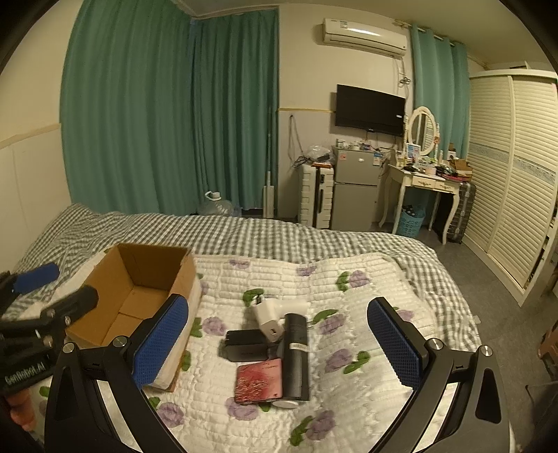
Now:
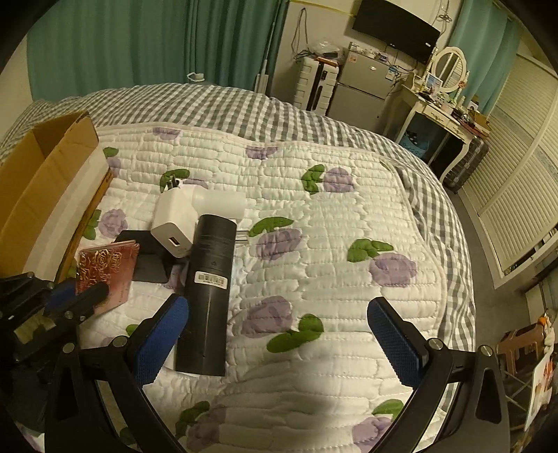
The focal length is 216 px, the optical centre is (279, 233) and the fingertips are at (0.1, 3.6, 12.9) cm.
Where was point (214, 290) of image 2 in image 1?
[302, 353]
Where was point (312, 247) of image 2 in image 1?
[353, 320]
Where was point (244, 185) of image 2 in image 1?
[301, 294]
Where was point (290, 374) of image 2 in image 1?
[359, 380]
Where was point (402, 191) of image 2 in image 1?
[400, 272]
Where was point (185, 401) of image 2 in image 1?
[292, 424]
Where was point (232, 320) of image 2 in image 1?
[315, 370]
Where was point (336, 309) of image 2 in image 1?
[375, 345]
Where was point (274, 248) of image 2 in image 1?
[331, 327]
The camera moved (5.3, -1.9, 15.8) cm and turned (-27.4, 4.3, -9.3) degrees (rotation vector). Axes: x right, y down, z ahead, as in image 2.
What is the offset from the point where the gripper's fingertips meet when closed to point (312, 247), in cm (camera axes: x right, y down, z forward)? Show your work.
Match in image 1: (353, 320)
Lens distortion: too large to triangulate
Depth by eye ≈ 20.6 cm
Right of the camera = (x - centre x) · depth / focal length = (312 - 279) · 20.6 / 216 = 3.1 cm
Down from the camera = (y - centre y) · depth / focal length = (247 - 233) · 20.6 / 216 = 1.3 cm
From the fingertips = (right, down, depth) - fingertips = (3.1, 1.3, 20.6) - (0.1, 3.6, 12.9) = (3.0, -2.3, 7.7) cm
Would closing now pinch that exact spot? no
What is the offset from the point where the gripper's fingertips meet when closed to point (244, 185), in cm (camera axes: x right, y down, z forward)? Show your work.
Match in image 1: (301, 294)
Lens distortion: small
With the camera's turn undone = (301, 294) rotated by (27.4, -4.3, 9.3) degrees = (283, 190)
Disparity in x = 283 - 244 = 39 px
Pixels from centre = 283 - 279 = 4 px
Depth = (focal length · move right - pixels from centre · move ahead) / disparity = (216 · 5.3 - 4 · 15.8) / 39 = (1144.8 - 63.2) / 39 = 1081.6 / 39 = 27.7 cm
Right of the camera ≈ -4.5 cm
Down from the camera ≈ -6.4 cm
From the fingertips = (right, down, depth) - fingertips = (-4.5, -6.4, 27.7) - (0.1, 3.6, 12.9) = (-4.6, -10.0, 14.8) cm
Would closing now pinch that exact spot? no
